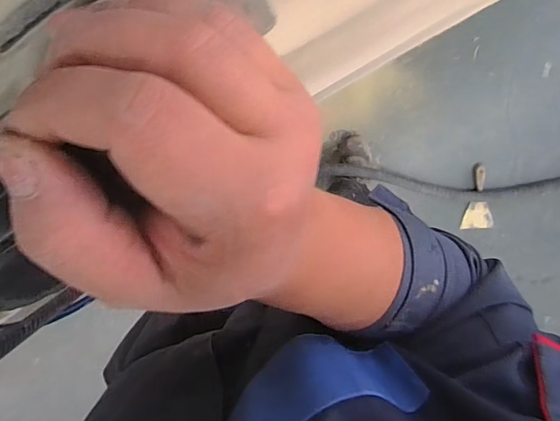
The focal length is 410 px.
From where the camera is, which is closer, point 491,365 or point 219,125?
point 219,125

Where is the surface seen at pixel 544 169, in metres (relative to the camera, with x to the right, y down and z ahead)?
(0.856, -0.132, 1.229)

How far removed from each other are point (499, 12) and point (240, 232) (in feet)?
4.418

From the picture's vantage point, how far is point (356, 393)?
0.724 ft

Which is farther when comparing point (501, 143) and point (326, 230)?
point (501, 143)

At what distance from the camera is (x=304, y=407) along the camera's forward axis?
22.0cm

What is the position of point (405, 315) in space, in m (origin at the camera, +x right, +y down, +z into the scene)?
(0.077, 0.062, 0.252)

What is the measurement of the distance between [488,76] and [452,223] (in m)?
0.482

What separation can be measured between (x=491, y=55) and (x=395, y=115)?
14.10 inches

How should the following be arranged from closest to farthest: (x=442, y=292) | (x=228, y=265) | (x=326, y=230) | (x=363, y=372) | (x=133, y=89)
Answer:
(x=133, y=89) → (x=228, y=265) → (x=326, y=230) → (x=363, y=372) → (x=442, y=292)

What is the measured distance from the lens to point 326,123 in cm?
124.3

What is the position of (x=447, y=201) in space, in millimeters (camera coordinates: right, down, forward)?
(525, -30, 1239)

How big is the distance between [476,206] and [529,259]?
0.266 meters

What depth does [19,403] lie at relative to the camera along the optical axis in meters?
1.573

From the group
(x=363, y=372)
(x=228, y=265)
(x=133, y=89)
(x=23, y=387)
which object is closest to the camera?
(x=133, y=89)

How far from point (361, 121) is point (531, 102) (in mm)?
555

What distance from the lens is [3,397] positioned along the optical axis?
1.594m

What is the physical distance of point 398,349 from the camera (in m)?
0.269

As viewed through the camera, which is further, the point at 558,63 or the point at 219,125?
the point at 558,63

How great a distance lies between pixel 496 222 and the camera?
1287 millimetres

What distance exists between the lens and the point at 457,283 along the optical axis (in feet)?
0.908

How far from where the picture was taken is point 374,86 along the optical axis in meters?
1.190

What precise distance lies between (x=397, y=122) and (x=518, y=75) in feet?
1.341
